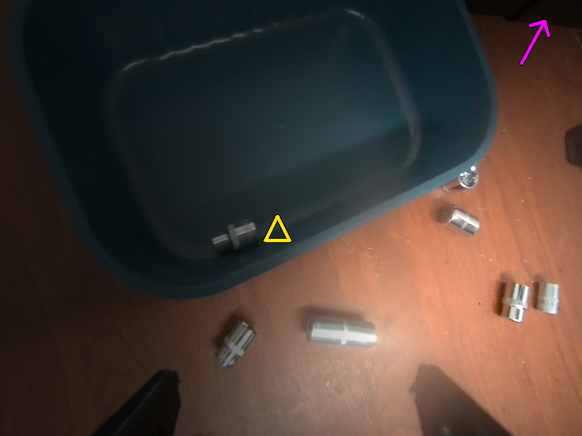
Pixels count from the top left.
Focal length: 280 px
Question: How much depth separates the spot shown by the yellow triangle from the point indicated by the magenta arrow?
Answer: The front-to-back separation from the spot shown by the yellow triangle back to the point indicated by the magenta arrow is 64 mm.

